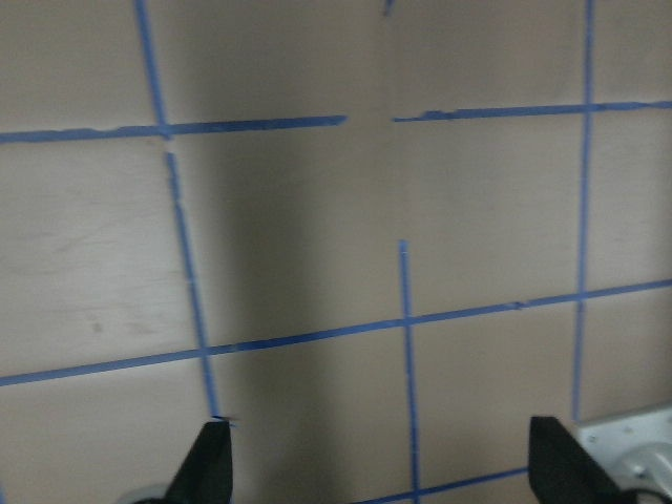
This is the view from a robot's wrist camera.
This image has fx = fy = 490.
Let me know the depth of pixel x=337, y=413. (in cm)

60.4 centimetres.

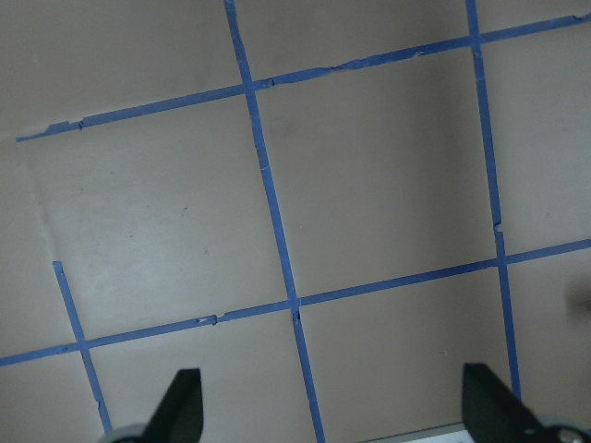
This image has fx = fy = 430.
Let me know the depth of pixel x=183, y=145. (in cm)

45.6 centimetres.

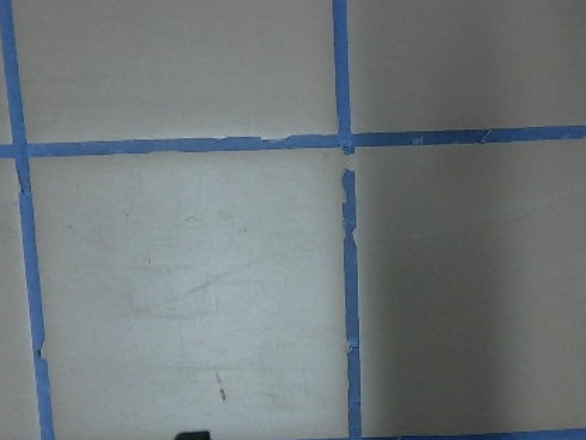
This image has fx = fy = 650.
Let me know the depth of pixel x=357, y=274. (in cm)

50.0 centimetres.

